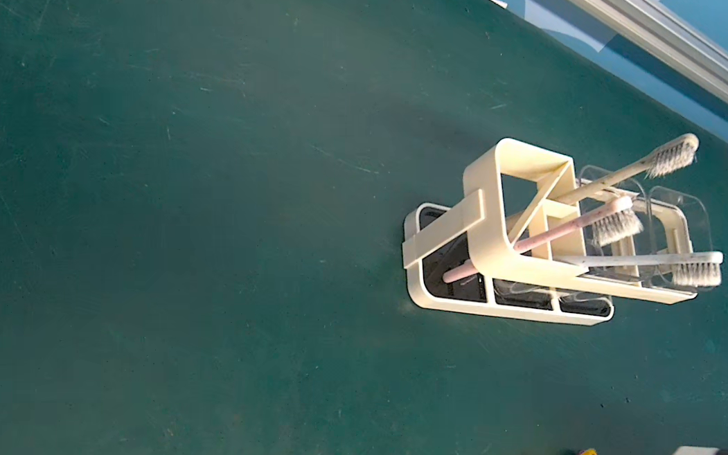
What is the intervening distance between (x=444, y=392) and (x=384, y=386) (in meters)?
0.054

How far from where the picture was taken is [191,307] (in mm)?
294

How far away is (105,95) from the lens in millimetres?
319

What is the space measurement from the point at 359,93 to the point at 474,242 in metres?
0.177

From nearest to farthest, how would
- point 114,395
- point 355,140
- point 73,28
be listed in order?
point 114,395 → point 73,28 → point 355,140

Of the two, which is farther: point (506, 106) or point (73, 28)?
point (506, 106)

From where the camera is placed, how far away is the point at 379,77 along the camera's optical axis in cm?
43.5

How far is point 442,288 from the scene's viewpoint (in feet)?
1.220

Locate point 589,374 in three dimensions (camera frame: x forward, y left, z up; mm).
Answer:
(434, -215, -133)

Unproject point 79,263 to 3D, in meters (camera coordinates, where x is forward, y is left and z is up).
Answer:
(0.275, 0.170, -0.021)

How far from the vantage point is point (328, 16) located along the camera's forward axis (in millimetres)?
432

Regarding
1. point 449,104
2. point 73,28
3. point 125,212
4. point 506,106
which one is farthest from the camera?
point 506,106

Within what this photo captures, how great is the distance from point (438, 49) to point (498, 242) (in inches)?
10.16

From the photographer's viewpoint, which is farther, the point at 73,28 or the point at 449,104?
the point at 449,104

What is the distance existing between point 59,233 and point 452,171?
0.312m

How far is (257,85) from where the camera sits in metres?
0.374

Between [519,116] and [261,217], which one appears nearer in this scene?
[261,217]

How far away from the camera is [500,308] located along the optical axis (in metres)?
0.391

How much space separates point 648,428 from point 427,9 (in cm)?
44.7

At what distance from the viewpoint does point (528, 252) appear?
1.012ft

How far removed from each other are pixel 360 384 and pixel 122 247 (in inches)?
7.08

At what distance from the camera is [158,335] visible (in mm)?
280

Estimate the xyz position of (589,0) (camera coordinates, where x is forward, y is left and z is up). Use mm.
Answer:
(513, -228, 210)
